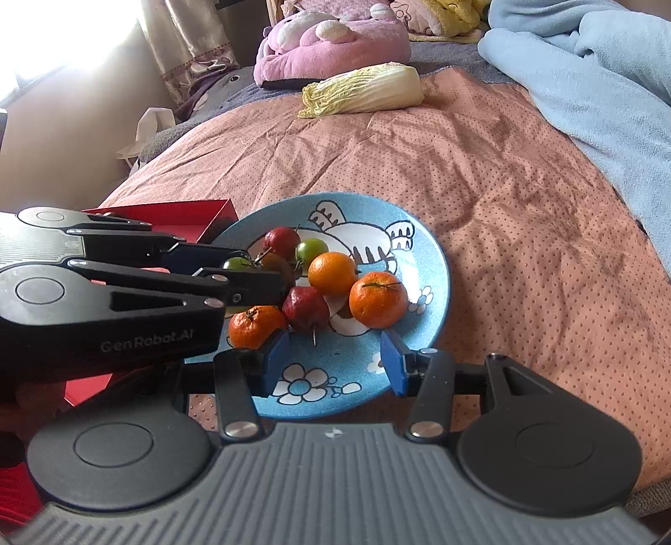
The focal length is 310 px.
farther target (point (146, 27), point (313, 123)): Point (146, 27)
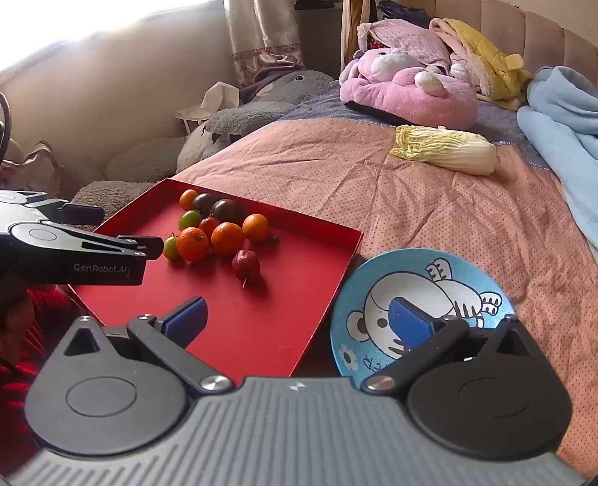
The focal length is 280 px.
farther target (point (401, 243), point (138, 132)): Point (138, 132)
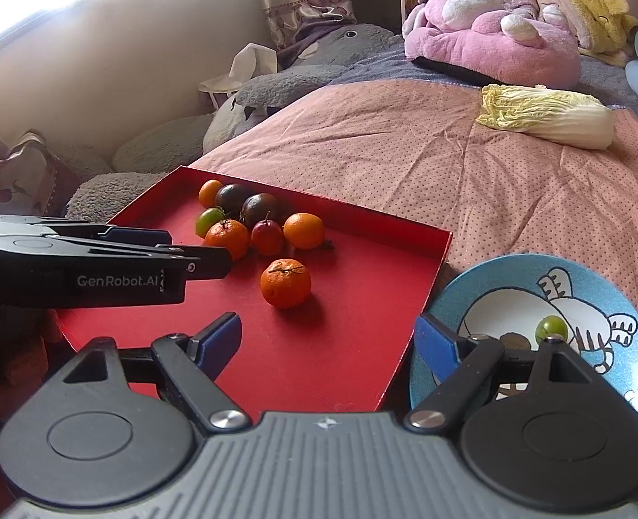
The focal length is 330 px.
farther target (point (345, 299), point (489, 208)): Point (489, 208)
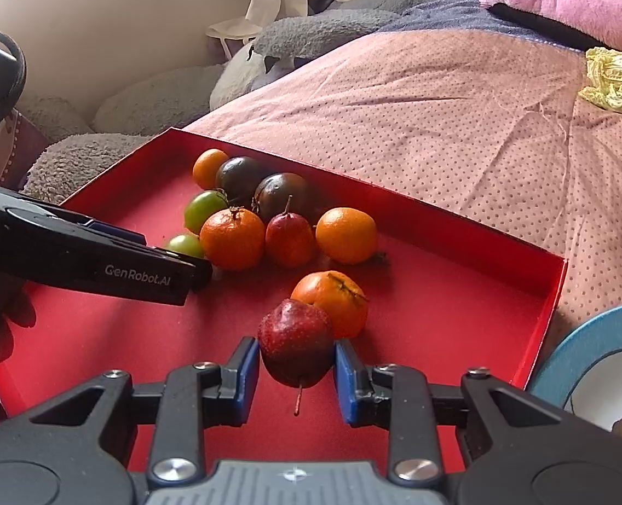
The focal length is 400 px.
farther target (point (534, 56), point (392, 285)): Point (534, 56)
